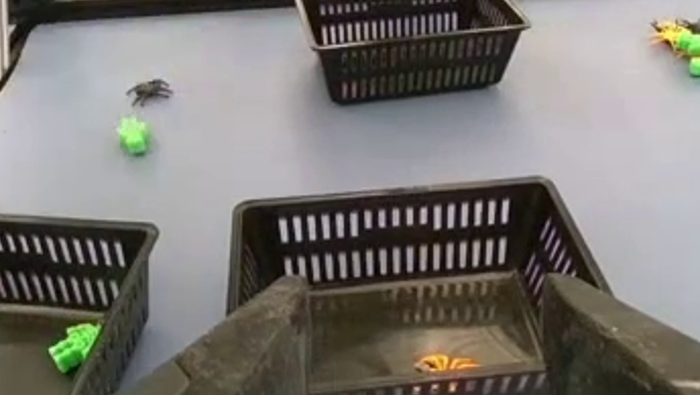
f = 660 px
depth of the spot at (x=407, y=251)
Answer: 33.4cm
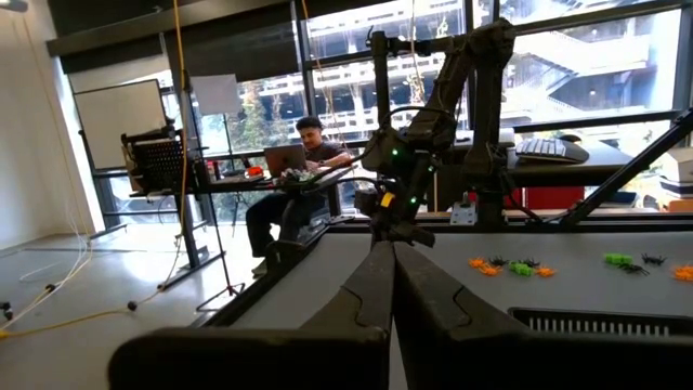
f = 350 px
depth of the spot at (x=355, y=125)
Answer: 322.7cm
